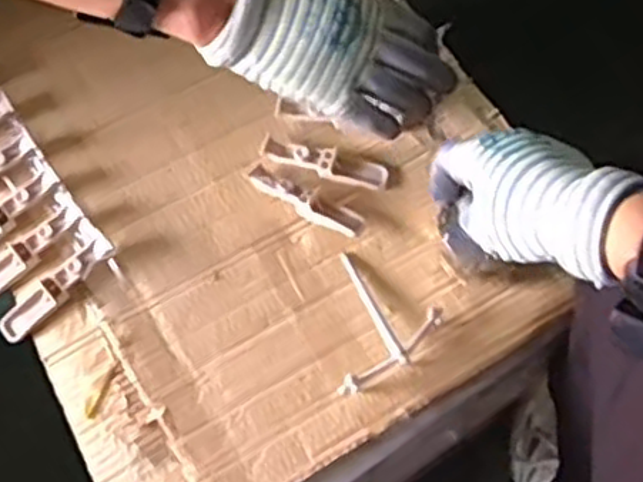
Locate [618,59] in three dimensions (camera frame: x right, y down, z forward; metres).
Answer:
(0.390, -0.240, 1.160)

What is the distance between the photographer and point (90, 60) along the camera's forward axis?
28.83 inches

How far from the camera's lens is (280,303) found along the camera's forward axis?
660 mm

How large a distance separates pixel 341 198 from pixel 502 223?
19.5cm

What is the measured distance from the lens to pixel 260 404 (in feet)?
2.07

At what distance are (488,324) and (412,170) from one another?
5.27 inches

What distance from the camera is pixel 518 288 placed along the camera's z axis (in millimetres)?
654

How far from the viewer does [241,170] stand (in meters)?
0.70

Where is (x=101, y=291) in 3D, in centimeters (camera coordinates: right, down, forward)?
(-16.0, 3.6, 66.2)

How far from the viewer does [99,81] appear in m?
0.73

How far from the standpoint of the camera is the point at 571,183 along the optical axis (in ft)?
1.62

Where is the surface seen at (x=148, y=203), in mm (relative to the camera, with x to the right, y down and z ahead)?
(-133, -30, 694)

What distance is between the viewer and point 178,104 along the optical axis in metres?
0.72

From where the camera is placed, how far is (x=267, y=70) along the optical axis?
1.994 feet

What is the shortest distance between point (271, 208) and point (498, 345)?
19.7 cm

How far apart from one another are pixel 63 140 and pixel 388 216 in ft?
0.87

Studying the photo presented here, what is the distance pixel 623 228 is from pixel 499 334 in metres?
0.19
